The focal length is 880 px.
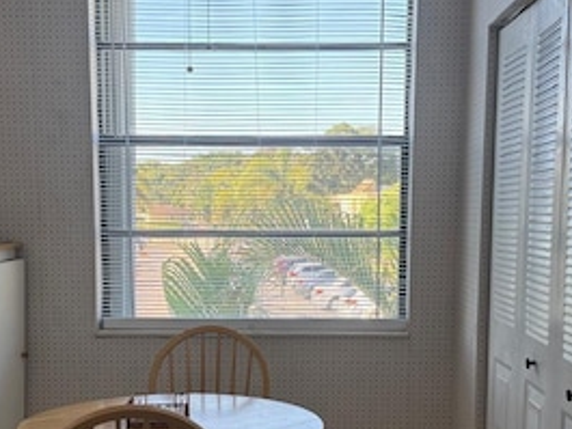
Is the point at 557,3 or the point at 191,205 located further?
the point at 191,205

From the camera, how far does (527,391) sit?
281 centimetres

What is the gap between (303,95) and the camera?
3.96 metres

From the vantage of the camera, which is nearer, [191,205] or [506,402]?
[506,402]

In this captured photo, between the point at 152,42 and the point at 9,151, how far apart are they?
779 mm

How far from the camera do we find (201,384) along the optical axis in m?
3.60

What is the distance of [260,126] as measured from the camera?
396 cm

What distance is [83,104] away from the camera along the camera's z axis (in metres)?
3.89

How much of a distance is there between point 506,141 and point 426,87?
0.72m

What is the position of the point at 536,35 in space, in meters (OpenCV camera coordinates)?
(0.80, -0.56, 2.91)

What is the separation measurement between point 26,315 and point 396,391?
1660mm

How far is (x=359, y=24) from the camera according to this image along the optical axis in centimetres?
396

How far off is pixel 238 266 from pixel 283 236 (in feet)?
0.79

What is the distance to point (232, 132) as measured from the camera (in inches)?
156

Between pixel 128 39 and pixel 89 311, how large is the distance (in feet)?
3.91

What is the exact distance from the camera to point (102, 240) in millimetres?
3952

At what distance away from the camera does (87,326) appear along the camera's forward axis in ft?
12.7

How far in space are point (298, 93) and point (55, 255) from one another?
1278 mm

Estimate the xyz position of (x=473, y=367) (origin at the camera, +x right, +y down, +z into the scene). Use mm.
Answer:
(745, 608, 3459)

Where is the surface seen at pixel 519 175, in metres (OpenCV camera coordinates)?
(0.79, -0.13, 3.04)
